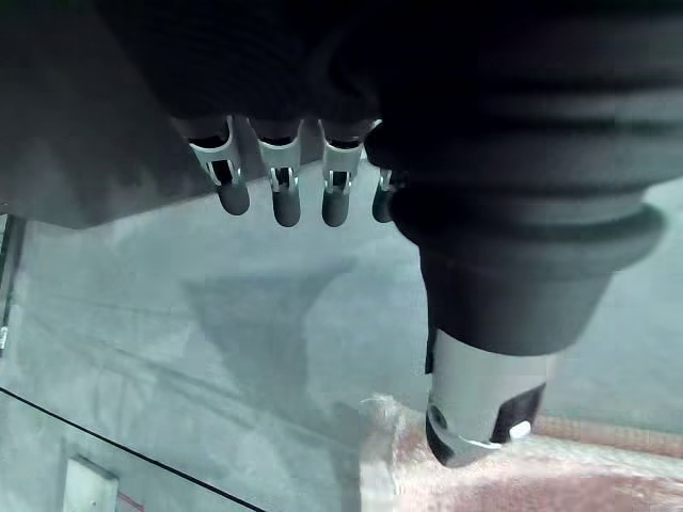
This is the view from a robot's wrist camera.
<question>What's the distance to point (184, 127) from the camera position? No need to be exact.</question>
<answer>94 mm</answer>
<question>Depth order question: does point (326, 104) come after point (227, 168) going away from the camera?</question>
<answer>no</answer>
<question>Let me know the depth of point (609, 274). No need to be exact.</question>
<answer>54 mm</answer>
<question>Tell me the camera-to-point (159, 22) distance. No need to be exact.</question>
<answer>58 mm</answer>
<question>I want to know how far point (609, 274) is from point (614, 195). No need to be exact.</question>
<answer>14 mm</answer>
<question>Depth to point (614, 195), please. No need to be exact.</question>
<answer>49 mm</answer>
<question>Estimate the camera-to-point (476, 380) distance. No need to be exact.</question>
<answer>67 mm</answer>
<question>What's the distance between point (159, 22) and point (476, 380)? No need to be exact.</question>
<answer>92 mm</answer>
